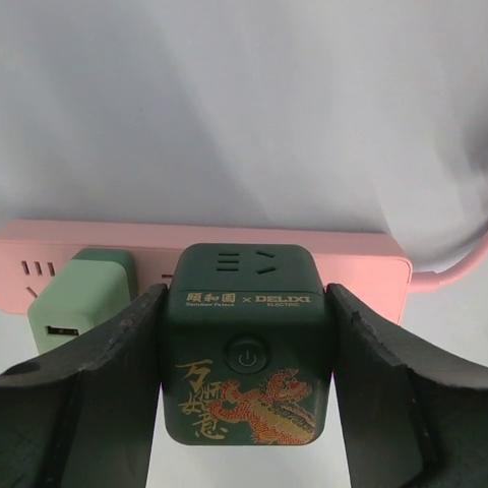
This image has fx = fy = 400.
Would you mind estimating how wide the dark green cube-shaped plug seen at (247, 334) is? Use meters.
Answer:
0.052 m.
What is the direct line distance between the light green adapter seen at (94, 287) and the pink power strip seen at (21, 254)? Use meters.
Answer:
0.055 m.
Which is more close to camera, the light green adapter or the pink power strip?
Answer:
The light green adapter.
